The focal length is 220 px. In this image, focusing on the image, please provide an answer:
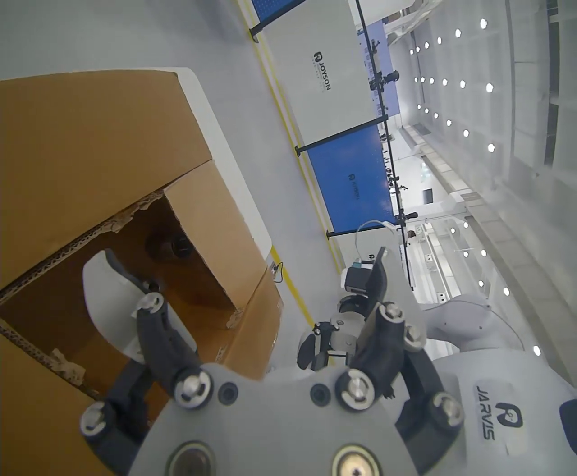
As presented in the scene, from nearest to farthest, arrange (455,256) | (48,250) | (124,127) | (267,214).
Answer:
(48,250), (124,127), (267,214), (455,256)

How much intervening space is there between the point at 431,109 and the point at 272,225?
6.126 metres

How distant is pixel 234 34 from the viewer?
1982mm

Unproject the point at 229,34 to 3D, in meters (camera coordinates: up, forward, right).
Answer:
(1.935, 1.904, -0.434)

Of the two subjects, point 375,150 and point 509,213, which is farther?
point 509,213

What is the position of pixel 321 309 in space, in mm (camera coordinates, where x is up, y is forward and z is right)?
(-903, 2875, 613)

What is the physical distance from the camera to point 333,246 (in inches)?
147.75

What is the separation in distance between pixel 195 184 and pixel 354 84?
2748 millimetres

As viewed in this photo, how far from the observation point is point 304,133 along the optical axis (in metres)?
2.787

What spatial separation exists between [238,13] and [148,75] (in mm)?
2904

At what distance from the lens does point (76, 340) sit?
26.4 cm

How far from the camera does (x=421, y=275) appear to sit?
5359mm

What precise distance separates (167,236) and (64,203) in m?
0.204

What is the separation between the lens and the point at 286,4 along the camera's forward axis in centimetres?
203.3

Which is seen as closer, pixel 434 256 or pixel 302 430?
pixel 302 430

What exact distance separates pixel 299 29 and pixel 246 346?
117.72 inches

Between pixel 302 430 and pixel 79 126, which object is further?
pixel 79 126

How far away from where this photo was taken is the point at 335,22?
199.8 cm

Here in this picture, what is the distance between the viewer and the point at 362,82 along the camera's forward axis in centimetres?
224.6

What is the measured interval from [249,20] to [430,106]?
5.383m

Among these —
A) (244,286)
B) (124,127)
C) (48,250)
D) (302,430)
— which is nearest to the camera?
(302,430)

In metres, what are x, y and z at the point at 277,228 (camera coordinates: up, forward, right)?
(0.135, 2.172, 0.012)

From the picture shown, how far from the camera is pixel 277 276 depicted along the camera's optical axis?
2.048m
